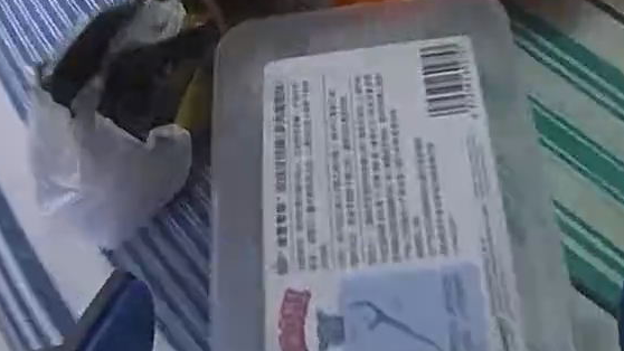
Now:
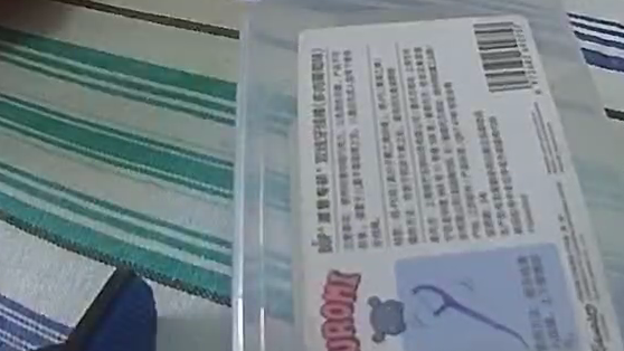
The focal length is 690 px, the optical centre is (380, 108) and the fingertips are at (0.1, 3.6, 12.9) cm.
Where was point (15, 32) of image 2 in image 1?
[537, 20]
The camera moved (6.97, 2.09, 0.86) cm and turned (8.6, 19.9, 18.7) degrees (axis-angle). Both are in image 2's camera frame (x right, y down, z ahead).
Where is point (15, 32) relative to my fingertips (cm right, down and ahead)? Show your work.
Same point in image 1: (537, 20)
Lens distortion: too large to triangulate
Depth: about 16.6 cm
Right of the camera: about -9.8 cm
Down from the camera: about -2.0 cm
Offset = (right, down, depth) - fingertips = (-9.8, -2.0, 16.6) - (0.1, 3.6, 12.9) = (-9.9, -5.6, 3.7) cm
Between the fingers? no
